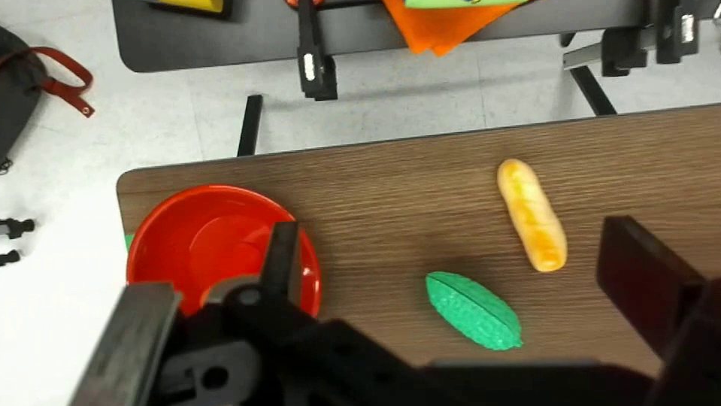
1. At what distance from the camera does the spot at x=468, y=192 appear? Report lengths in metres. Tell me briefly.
The spot at x=468, y=192 is at a depth of 0.467 m.
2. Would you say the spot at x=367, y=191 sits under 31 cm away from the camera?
No
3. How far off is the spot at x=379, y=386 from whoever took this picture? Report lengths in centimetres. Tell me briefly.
The spot at x=379, y=386 has a depth from the camera of 8.4 cm.
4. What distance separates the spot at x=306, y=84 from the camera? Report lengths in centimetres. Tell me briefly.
The camera sees the spot at x=306, y=84 at a depth of 39.5 cm.
